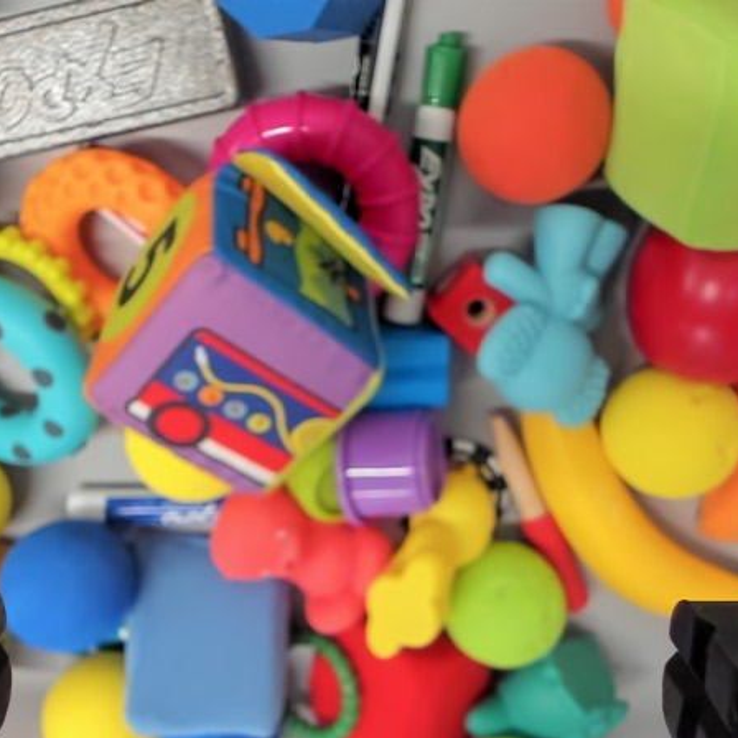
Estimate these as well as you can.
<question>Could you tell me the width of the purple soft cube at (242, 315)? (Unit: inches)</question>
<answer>4.0 inches</answer>
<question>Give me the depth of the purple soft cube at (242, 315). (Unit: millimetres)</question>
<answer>276 millimetres</answer>
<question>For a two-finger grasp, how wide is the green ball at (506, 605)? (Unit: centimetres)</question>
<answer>5.9 centimetres</answer>
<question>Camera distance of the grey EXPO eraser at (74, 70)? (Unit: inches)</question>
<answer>13.5 inches</answer>
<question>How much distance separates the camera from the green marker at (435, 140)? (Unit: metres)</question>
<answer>0.358 metres</answer>
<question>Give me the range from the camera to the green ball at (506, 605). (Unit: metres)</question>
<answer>0.394 metres</answer>
